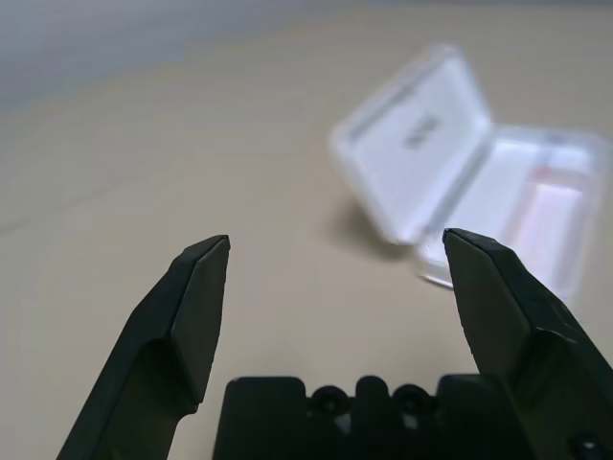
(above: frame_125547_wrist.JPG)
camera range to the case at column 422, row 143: 278 millimetres
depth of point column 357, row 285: 251 millimetres
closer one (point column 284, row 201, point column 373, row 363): Point column 373, row 363
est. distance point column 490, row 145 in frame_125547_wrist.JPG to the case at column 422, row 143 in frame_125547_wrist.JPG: 102 millimetres
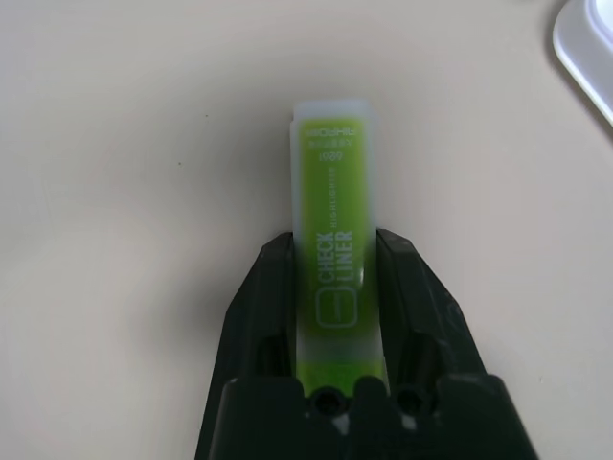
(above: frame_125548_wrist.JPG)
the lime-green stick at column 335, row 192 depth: 107 millimetres
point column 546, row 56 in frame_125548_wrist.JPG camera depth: 128 millimetres
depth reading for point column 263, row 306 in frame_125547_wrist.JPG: 248 millimetres
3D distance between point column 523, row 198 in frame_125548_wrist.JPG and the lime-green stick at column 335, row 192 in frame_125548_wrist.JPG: 68 millimetres
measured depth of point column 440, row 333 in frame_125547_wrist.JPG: 213 millimetres
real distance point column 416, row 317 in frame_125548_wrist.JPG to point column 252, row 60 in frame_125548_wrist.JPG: 99 millimetres
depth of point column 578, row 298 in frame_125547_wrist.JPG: 212 millimetres
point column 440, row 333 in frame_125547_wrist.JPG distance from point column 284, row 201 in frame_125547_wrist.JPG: 183 millimetres
